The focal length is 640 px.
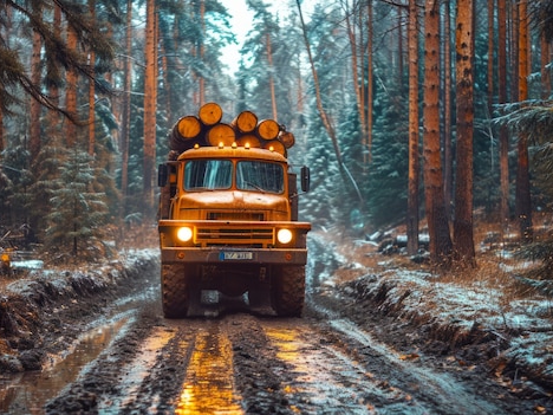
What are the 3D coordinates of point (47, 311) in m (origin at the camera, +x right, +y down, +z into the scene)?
(-3.60, 1.64, 9.91)

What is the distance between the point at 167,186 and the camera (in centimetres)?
1188

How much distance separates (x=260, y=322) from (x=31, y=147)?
11802 mm

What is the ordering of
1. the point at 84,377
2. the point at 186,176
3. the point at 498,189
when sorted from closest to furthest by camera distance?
the point at 84,377 < the point at 186,176 < the point at 498,189

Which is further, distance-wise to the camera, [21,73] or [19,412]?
[21,73]

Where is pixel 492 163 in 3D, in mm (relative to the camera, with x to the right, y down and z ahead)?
(9024, -1834, 27337)

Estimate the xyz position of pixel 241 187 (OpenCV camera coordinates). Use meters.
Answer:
(-0.62, -0.35, 11.25)

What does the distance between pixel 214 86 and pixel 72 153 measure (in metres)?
39.4

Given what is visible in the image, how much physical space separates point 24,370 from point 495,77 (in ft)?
94.5

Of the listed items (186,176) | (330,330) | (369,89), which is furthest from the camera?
(369,89)

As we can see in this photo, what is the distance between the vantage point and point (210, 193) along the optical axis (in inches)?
436

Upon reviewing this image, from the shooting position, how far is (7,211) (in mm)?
18415

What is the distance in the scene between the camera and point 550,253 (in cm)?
896

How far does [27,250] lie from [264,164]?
9130 mm

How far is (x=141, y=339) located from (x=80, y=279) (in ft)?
16.0

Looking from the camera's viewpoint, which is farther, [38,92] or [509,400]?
[38,92]

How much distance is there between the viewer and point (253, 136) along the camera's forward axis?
12.7 metres

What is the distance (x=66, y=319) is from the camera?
32.0 ft

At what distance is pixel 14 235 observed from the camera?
1739 cm

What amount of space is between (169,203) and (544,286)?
21.7 feet

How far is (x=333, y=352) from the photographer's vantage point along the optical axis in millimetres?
7555

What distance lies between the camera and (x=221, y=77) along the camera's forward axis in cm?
6461

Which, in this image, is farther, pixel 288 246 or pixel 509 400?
pixel 288 246
